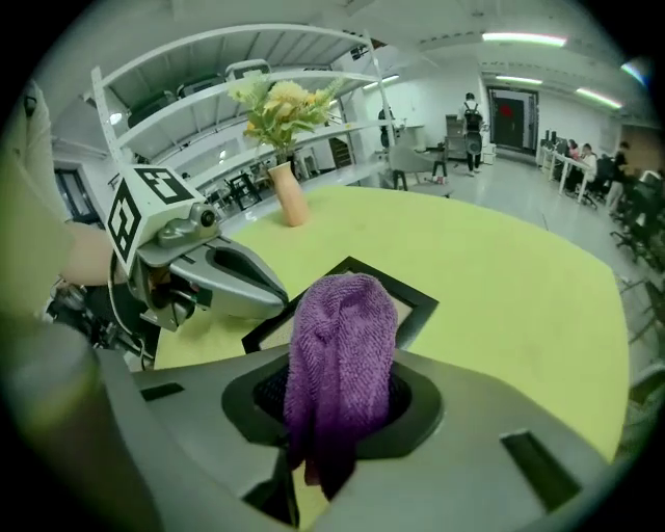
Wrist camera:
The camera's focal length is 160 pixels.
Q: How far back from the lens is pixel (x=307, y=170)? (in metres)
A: Estimated at 3.86 metres.
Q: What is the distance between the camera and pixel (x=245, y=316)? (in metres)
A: Roughly 0.12 metres.
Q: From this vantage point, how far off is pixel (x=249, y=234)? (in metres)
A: Estimated at 0.40 metres.
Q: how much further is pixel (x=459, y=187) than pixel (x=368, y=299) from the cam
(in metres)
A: Something like 1.98 metres.
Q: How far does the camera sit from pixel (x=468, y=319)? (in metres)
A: I'd say 0.11 metres.
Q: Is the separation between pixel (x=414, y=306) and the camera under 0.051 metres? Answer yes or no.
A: No
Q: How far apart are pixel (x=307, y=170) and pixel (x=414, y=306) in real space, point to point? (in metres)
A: Best guess: 4.61 metres.
